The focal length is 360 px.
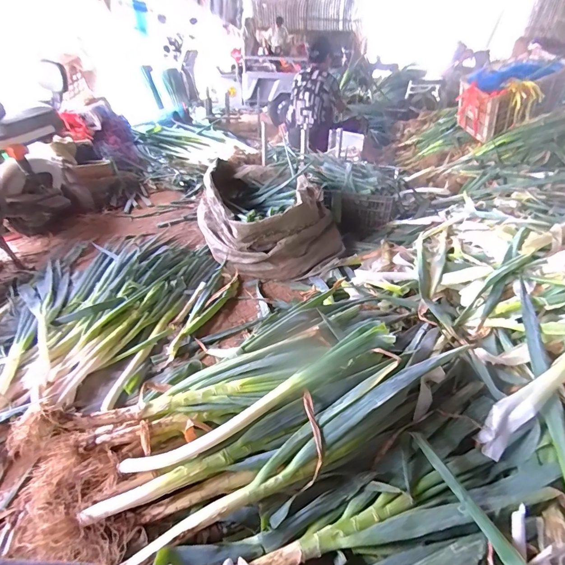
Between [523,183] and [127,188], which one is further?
[127,188]

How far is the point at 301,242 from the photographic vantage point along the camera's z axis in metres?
1.473

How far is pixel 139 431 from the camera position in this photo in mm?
787

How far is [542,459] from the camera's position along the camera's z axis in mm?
783

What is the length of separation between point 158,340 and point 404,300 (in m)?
0.862

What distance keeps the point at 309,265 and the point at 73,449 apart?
1.040 meters

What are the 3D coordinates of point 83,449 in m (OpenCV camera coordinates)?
(-0.423, 0.356, 0.762)

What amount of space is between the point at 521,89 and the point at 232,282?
7.099 ft

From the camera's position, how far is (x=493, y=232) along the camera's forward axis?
1357 mm

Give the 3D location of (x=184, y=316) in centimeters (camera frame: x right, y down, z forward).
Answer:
(-36.3, 12.6, 132.8)

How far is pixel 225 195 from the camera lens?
1752mm

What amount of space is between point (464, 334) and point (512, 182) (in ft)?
4.593

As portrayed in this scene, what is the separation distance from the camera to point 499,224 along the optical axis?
1.351 metres

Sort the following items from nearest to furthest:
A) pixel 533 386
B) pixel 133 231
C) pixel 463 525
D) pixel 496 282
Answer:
1. pixel 463 525
2. pixel 533 386
3. pixel 496 282
4. pixel 133 231

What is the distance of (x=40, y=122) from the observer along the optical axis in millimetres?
1639

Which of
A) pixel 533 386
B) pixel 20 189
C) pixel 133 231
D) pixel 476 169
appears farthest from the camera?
pixel 476 169

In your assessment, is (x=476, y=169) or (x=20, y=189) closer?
(x=20, y=189)

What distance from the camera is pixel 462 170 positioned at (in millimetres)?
2307

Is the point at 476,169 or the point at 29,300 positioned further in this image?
the point at 476,169

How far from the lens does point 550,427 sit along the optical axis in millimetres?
800

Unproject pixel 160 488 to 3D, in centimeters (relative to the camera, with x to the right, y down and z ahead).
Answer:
(-24.7, 41.8, 72.4)

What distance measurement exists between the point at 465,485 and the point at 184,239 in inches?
61.16

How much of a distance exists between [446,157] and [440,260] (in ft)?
4.918
